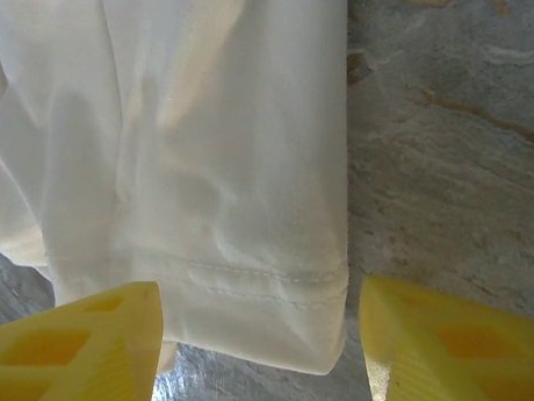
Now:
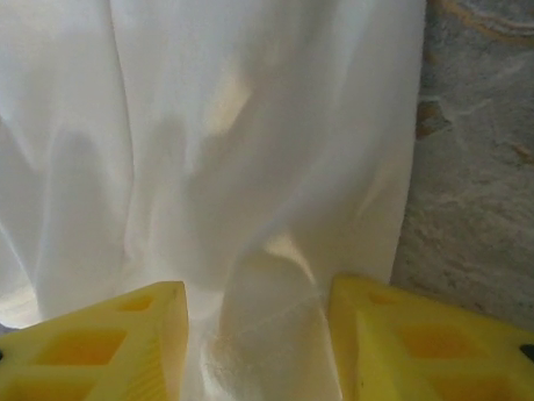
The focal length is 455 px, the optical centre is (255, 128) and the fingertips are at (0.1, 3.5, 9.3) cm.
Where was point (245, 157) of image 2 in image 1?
[211, 106]
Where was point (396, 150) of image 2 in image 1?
[334, 110]
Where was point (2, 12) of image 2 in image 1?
out of view
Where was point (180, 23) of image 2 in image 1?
out of view
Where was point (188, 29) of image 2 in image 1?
out of view
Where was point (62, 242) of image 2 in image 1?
[62, 188]
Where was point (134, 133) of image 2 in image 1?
[121, 88]
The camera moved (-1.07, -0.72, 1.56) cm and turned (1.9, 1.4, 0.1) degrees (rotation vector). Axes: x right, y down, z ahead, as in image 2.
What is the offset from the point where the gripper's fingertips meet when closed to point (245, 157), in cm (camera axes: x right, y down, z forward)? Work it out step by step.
Same point in image 1: (211, 106)
Lens distortion: small
Without the rotation = (211, 106) rotated by (-1.9, -1.4, -0.1) degrees = (200, 121)
Shift in x = 200 - 245 = -45 px
Pixels from centre = 200 - 255 = -55 px
Depth = (focal length * move right - pixels from centre * move ahead) / shift = (455 * (-1.07) - (-55) * 1.56) / (-45) = (-486.85 - (-85.8)) / (-45) = -401.05 / (-45) = 8.9 cm
Right of the camera = (x - centre x) * depth / focal length = (245 - 255) * 8.9 / 455 = -0.2 cm
Down from the camera = (y - centre y) * depth / focal length = (157 - 128) * 8.9 / 455 = 0.6 cm
Offset = (right, down, depth) - fingertips = (-0.2, 0.6, 8.9) - (0.1, 3.5, 9.3) = (-0.3, -2.9, -0.4) cm
Is that point where the fingertips would close? no
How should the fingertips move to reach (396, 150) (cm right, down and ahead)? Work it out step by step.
Same point in image 1: (334, 110)
Lens distortion: small
Without the rotation = (334, 110) rotated by (-1.9, -1.4, -0.1) degrees = (323, 125)
Shift in x = 323 - 396 = -73 px
Pixels from centre = 323 - 255 = 68 px
Depth = (focal length * move right - pixels from centre * move ahead) / shift = (455 * (-1.07) - 68 * 1.56) / (-73) = (-486.85 - 106.08) / (-73) = -592.93 / (-73) = 8.1 cm
Right of the camera = (x - centre x) * depth / focal length = (396 - 255) * 8.1 / 455 = 2.5 cm
Down from the camera = (y - centre y) * depth / focal length = (150 - 128) * 8.1 / 455 = 0.4 cm
Offset = (right, down, depth) - fingertips = (2.5, 0.4, 8.1) - (0.1, 3.5, 9.3) = (2.4, -3.1, -1.2) cm
Is that point where the fingertips would close? no
